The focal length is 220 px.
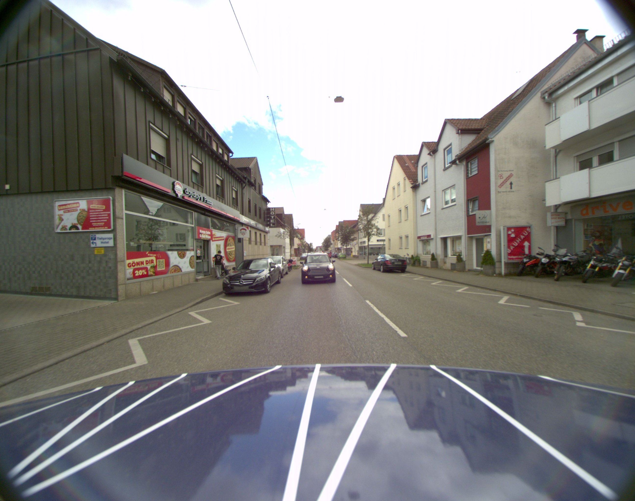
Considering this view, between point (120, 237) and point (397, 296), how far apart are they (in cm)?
977

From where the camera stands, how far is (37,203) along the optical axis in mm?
7374

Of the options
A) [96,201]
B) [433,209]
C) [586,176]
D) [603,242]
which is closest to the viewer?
[96,201]

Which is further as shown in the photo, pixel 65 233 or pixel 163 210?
pixel 163 210

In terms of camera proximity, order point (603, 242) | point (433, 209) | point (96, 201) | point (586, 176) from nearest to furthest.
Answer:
point (96, 201)
point (586, 176)
point (603, 242)
point (433, 209)

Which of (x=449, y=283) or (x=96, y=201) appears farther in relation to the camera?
(x=449, y=283)

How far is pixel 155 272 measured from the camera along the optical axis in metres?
8.94

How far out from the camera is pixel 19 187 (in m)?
7.34

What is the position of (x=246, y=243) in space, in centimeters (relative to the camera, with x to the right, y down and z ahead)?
(-656, -90, 2033)

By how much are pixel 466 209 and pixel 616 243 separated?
20.2 ft

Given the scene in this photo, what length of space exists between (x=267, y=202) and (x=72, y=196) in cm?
2260

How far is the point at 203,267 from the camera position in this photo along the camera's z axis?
44.2 feet

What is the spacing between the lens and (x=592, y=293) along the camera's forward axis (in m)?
7.49

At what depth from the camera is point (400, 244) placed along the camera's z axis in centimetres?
2484

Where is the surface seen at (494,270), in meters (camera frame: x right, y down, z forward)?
(9.25, 0.94, 11.75)

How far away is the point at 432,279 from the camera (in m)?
13.4

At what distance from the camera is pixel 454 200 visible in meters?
15.9

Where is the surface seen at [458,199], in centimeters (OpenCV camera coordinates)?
(934, -353, 1488)

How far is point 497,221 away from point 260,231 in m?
20.9

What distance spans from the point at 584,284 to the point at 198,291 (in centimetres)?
1557

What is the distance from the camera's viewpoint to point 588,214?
9.91m

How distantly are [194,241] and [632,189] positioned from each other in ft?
59.9

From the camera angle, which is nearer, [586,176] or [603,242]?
[586,176]
